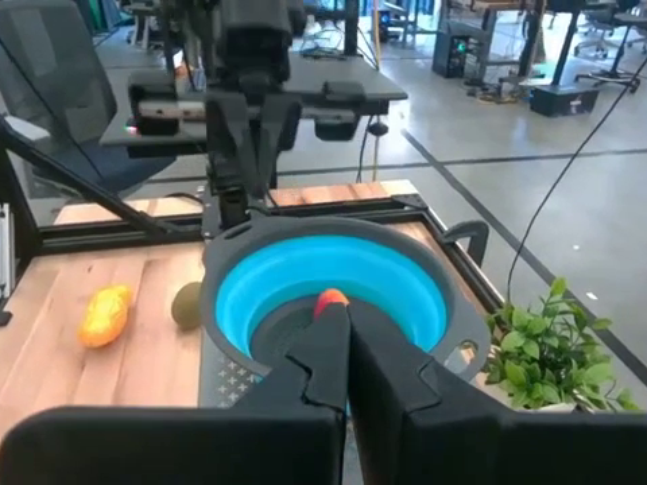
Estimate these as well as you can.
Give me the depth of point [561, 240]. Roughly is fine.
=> 2.4 m.
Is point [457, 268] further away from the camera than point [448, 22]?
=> Nope.
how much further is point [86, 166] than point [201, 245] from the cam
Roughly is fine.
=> 0.9 m.
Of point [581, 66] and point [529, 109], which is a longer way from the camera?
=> Point [581, 66].
